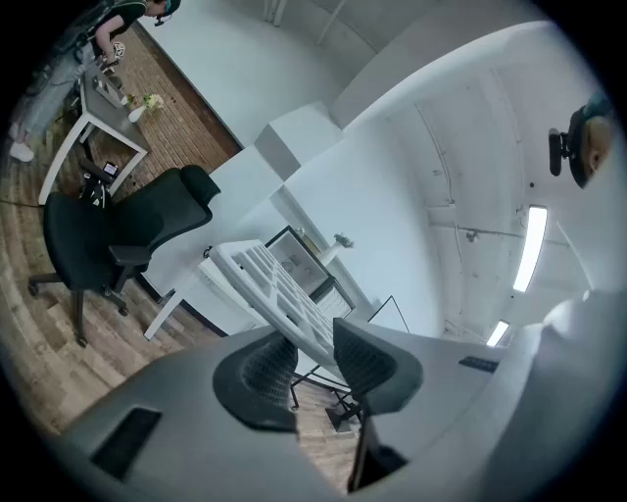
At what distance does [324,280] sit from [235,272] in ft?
2.696

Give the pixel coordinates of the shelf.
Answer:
(279, 286)

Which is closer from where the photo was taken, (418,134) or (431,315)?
(418,134)

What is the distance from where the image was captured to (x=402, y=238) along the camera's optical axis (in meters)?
1.739

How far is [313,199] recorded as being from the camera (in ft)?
4.034

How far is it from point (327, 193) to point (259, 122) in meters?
0.851

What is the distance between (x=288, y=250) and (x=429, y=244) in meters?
2.291

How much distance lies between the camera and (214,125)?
0.915 m

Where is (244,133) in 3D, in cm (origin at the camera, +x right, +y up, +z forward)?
(-55.0, 90.9, 92.6)

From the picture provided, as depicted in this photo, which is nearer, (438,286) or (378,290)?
(378,290)

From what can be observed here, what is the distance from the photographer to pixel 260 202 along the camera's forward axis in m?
1.044

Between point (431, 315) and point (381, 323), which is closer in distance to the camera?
point (381, 323)

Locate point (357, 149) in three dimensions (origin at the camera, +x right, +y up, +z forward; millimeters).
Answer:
(435, 1014, 1306)

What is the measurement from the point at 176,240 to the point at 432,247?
3.244 metres

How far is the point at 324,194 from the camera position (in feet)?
4.131

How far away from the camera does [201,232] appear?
91.7 cm

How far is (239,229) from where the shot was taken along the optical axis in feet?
3.800

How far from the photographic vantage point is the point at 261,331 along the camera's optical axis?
8.6 cm
